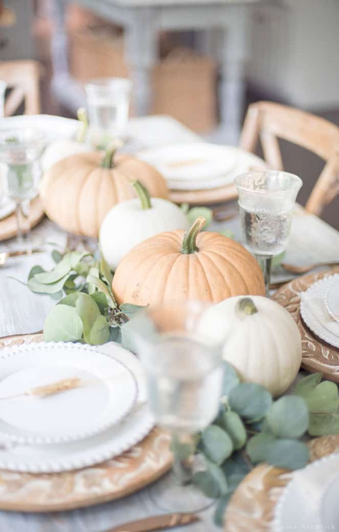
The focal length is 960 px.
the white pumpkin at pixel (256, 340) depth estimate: 99.2 cm
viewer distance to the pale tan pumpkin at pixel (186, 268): 113.3 cm
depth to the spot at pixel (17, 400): 98.1 cm
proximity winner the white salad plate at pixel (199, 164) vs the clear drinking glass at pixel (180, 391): the clear drinking glass
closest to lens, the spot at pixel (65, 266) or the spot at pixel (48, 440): the spot at pixel (48, 440)
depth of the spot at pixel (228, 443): 91.8 cm
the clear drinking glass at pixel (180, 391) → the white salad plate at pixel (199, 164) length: 91.0 cm
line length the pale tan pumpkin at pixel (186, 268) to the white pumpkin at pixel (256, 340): 17.4 cm
